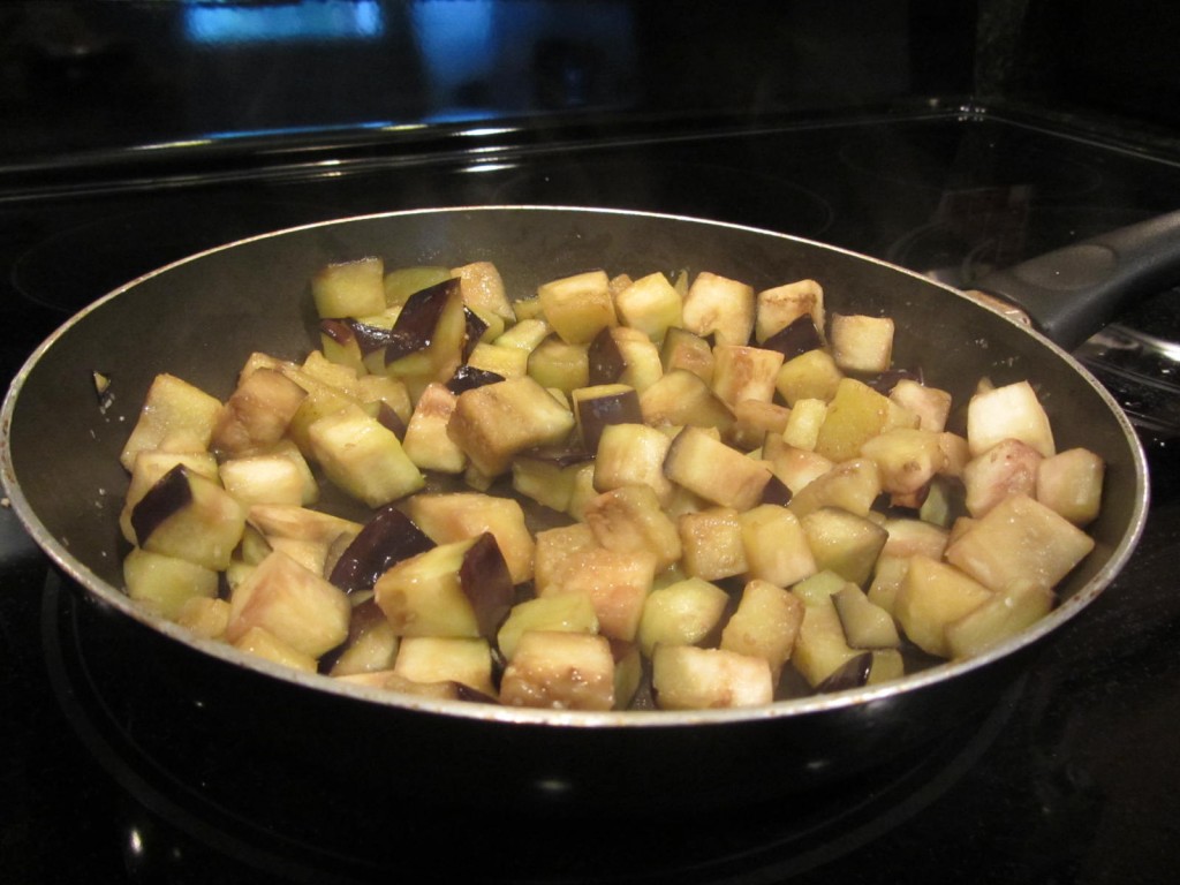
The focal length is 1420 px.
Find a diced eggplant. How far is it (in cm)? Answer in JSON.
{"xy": [189, 520], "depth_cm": 32.9}
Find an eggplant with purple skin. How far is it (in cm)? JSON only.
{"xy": [448, 590], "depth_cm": 30.2}
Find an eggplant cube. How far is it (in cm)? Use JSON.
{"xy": [1020, 544], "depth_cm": 32.6}
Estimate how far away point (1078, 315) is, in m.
0.368
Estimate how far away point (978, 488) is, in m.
0.358
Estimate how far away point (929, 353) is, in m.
0.408
